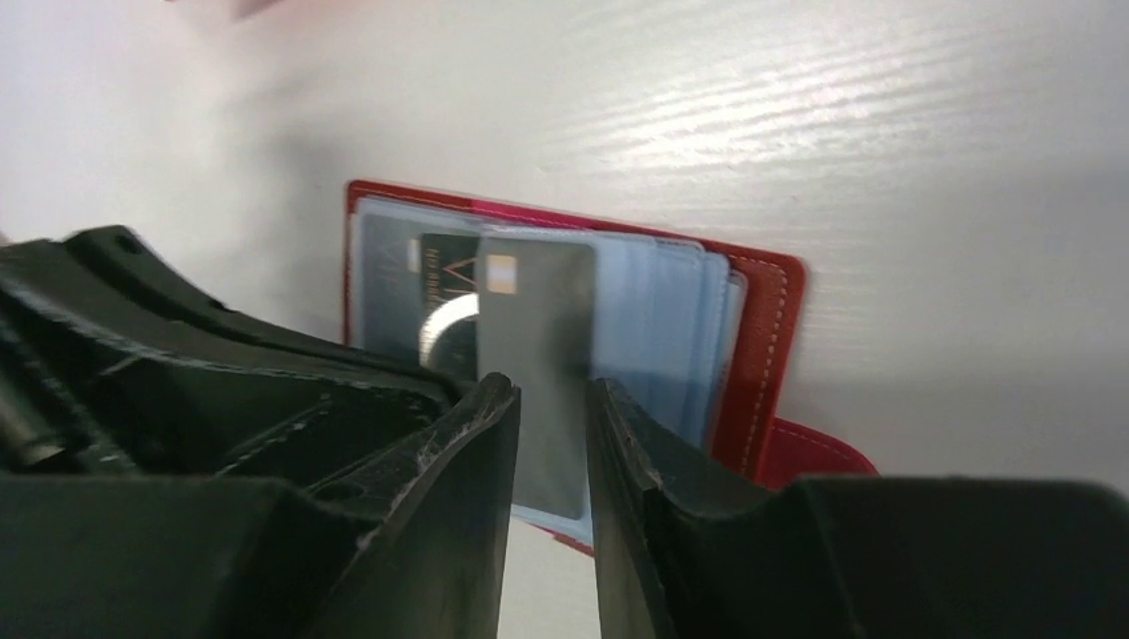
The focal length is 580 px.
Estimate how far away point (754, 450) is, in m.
0.149
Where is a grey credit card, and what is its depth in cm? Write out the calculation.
Location: (534, 273)
Endpoints: (525, 505), (537, 239)
Size in pixels = sqrt((537 - 525)**2 + (505 - 239)**2) = 266 px
True size ~ 7.8 cm
Distance from the camera = focal length * true size / size in pixels = 580 * 7.8 / 266 = 17.0 cm
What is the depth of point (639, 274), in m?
0.148
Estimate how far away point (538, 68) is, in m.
0.164
